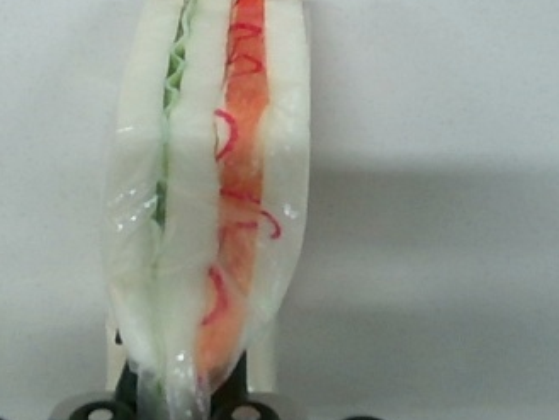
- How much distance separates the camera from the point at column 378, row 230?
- 24.5 centimeters.
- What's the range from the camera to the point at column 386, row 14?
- 22.6 centimeters.
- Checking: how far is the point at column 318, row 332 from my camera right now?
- 25.4 centimeters.
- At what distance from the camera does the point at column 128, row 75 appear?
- 16.4 centimeters.
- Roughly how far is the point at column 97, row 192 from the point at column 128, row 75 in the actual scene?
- 8.2 centimeters.
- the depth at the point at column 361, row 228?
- 24.4 centimeters.
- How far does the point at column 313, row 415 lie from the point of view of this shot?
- 26.2 centimeters.
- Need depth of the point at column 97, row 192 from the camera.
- 23.6 centimeters.
